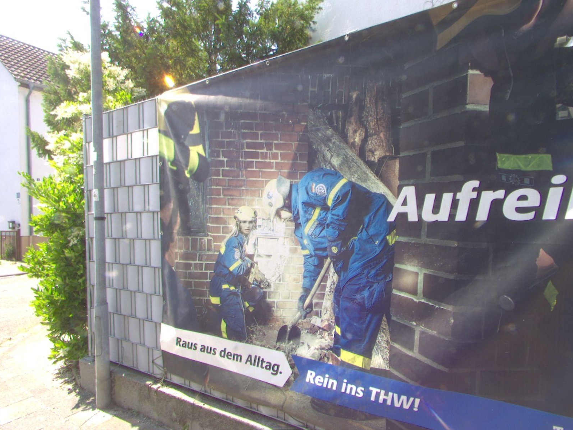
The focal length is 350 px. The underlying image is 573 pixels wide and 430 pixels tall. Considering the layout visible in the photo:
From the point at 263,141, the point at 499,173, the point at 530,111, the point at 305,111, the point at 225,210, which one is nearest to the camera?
the point at 530,111

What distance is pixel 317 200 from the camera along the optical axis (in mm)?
1929

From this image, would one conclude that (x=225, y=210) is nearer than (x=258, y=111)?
No

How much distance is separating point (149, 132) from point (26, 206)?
45.7 ft

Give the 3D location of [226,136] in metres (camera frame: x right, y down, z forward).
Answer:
(-0.38, -0.47, 2.20)

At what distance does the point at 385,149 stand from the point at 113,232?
2.33m

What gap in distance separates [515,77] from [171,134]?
6.70 feet

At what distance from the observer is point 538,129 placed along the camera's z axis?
131 cm

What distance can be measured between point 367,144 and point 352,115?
0.17 meters

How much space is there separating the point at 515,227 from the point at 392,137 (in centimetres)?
60

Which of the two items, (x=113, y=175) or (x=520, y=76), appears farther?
(x=113, y=175)

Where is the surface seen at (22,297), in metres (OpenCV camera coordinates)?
(-5.36, 1.61, 7.12)

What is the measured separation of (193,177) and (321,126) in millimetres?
1001

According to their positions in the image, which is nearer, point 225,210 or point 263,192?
point 263,192

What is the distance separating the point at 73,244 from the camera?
132 inches

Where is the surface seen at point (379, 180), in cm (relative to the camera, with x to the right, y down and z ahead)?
(42, -15, 162)

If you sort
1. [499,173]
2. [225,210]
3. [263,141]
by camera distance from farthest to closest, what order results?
[225,210] > [263,141] > [499,173]

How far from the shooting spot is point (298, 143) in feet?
6.47

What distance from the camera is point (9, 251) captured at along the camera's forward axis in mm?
13440

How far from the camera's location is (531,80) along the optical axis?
1331 millimetres

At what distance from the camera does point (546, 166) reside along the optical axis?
1300 mm

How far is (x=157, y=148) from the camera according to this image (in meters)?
2.61

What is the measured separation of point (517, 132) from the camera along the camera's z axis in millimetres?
1433
